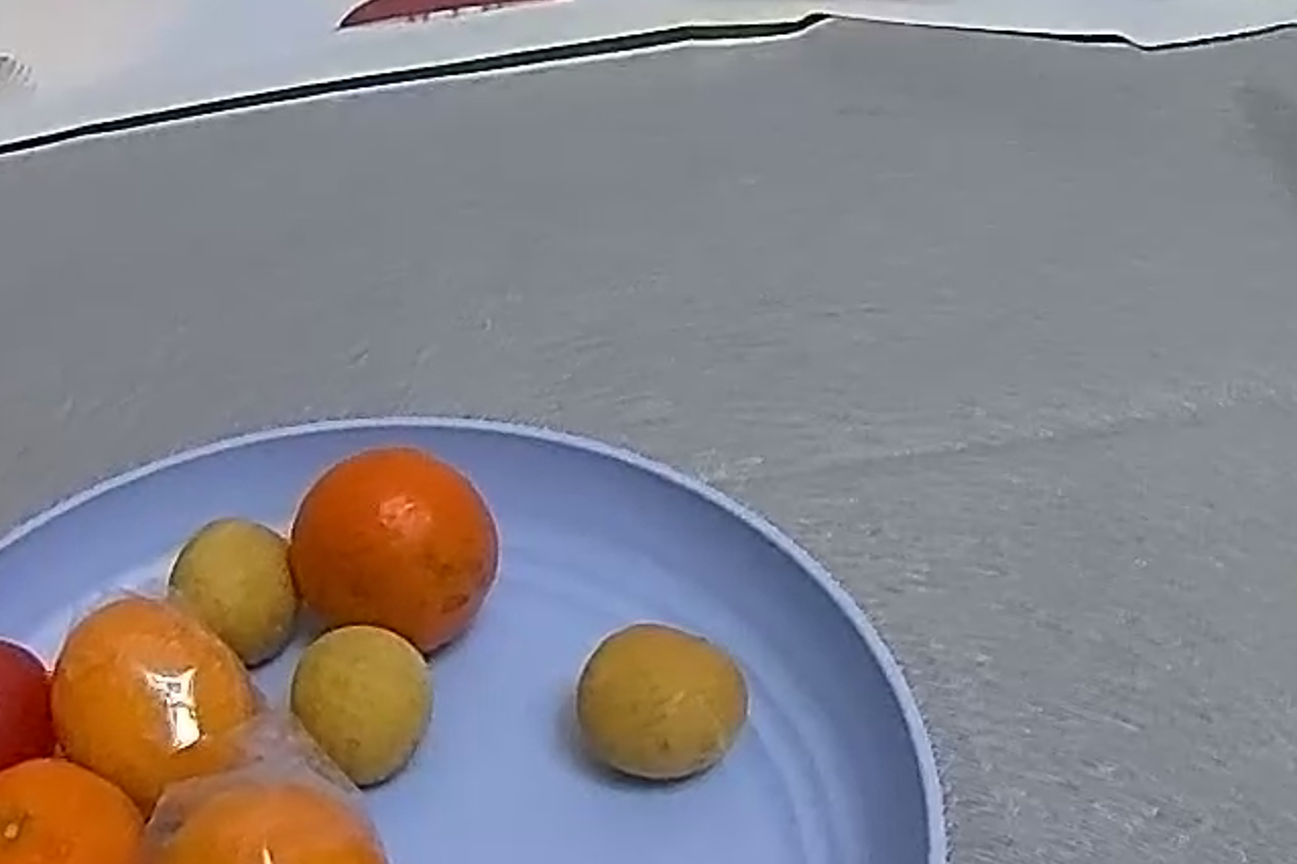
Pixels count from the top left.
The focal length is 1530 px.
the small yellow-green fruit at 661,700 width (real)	3 centimeters
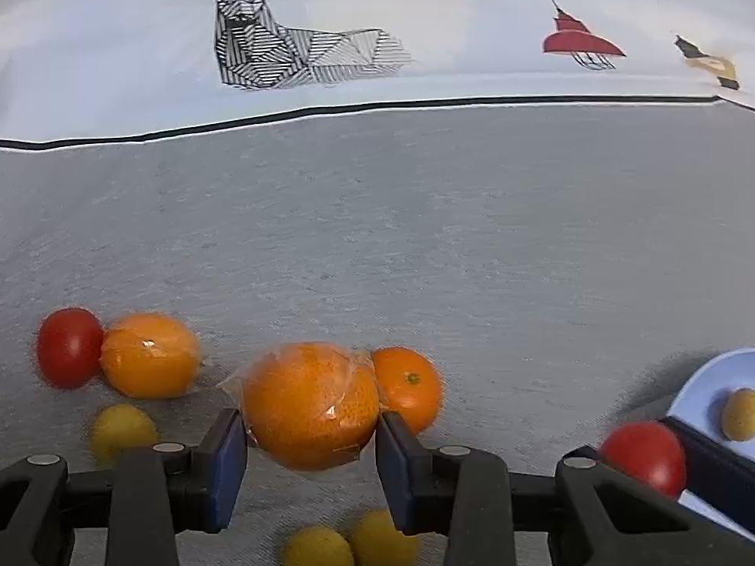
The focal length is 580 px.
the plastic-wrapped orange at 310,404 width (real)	4 centimeters
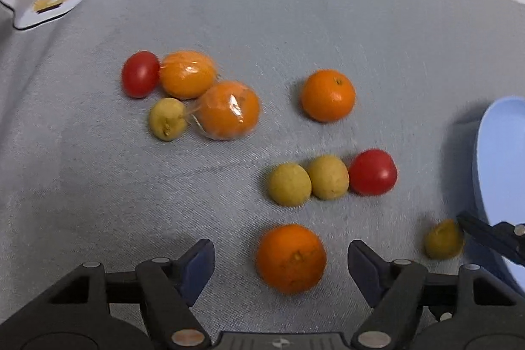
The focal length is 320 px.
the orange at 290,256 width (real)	4 centimeters
